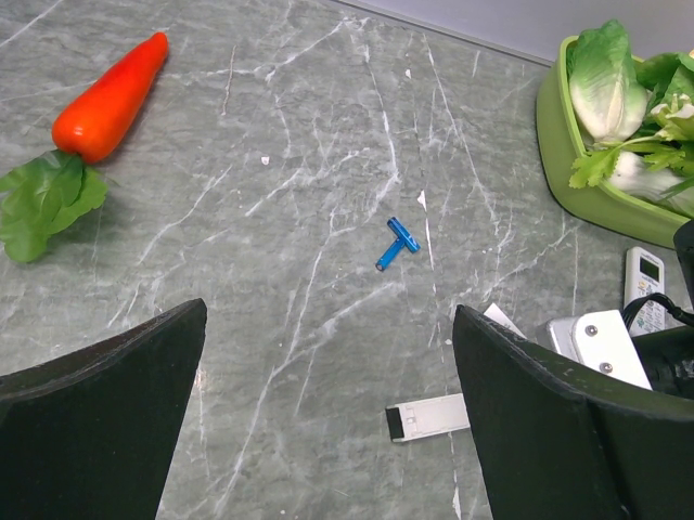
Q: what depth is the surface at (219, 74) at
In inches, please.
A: 18.0 inches
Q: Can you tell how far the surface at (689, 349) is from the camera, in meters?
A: 0.259 meters
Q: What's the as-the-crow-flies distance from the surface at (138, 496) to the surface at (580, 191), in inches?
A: 20.9 inches
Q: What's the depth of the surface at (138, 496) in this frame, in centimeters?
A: 10.2 centimeters
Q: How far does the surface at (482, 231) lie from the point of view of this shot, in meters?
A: 0.487 meters
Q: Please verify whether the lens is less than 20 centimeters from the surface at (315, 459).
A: No
